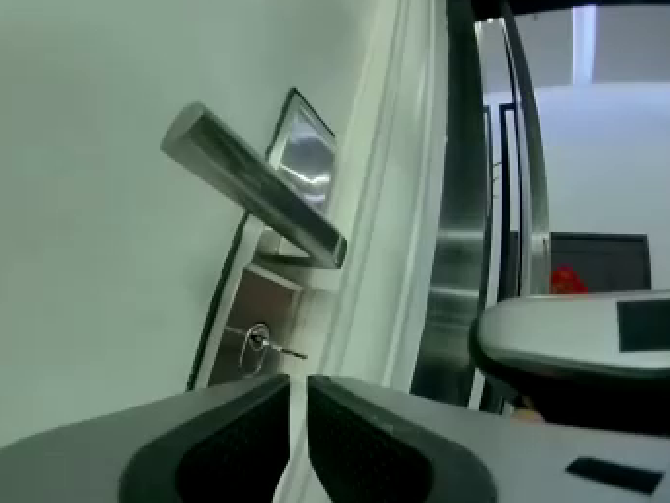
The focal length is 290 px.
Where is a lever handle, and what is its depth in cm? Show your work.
Pixel: (248, 184)
Opposite edges: (244, 208), (276, 171)
Size in the image = √((276 − 244)² + (208 − 171)²) = 49 px
Physical size ≈ 2.3 cm
Depth = focal length × physical size ÷ size in the image = 290 × 2.3 ÷ 49 = 13.6 cm
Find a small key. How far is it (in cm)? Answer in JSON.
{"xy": [263, 344], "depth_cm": 20.4}
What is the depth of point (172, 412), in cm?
7.4
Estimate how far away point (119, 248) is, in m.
0.142
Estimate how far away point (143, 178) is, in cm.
15.0
